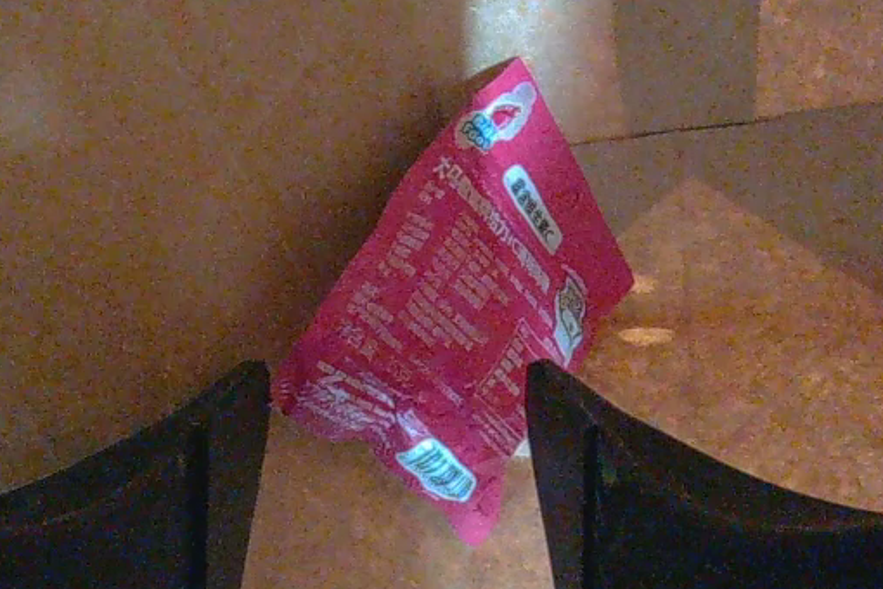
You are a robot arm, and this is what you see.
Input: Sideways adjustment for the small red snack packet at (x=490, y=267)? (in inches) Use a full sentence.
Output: The left/right gap between the gripper fingers and the small red snack packet at (x=490, y=267) measures 0.8in to the right.
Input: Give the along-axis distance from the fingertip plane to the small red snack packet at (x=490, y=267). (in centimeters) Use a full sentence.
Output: The forward offset of the small red snack packet at (x=490, y=267) from the gripper's fingertips along the tool axis is 2.0cm.
